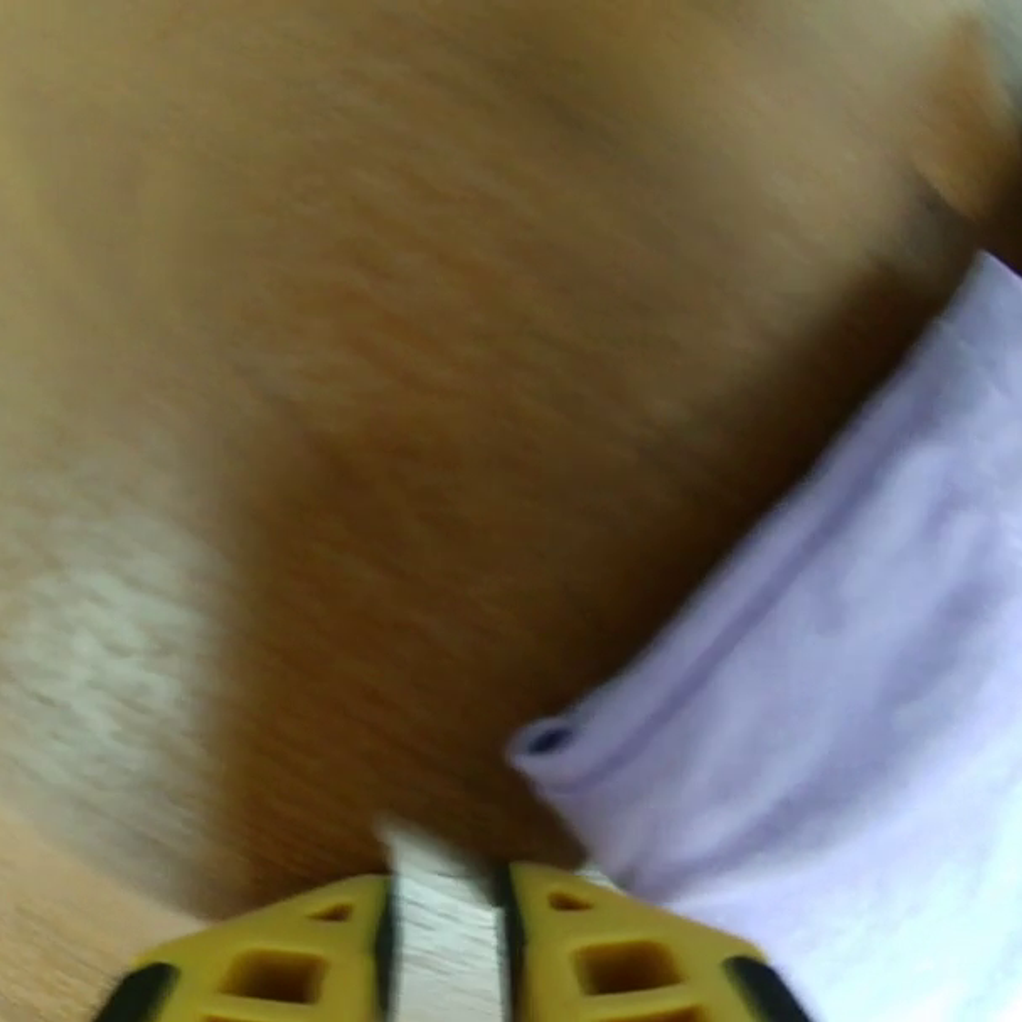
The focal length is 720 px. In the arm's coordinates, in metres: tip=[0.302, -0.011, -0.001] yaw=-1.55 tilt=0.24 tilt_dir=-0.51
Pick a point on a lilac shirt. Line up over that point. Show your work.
Lilac shirt: at (894, 676)
Spot straight below the gripper: (482, 878)
Error right in the picture: about 0.058 m
Error up in the picture: about 0.029 m
Picture right, in the arm's axes = (cos(yaw), sin(yaw)) = (cos(-1.55), sin(-1.55)) = (0.021, -1.000)
Picture up, in the arm's axes = (-sin(yaw), cos(yaw)) = (1.000, 0.021)
Move = error right * picture right + error up * picture up = 0.058 * (0.021, -1.000) + 0.029 * (1.000, 0.021) = (0.030, -0.057) m
New position = tip + move = (0.302, -0.011) + (0.030, -0.057) = (0.332, -0.068) m
Distance to move = sqrt(0.030^2 + (-0.057)^2) = 0.064 m
Lined up already (within 0.02 m)? 0.064 >= 0.02, so no
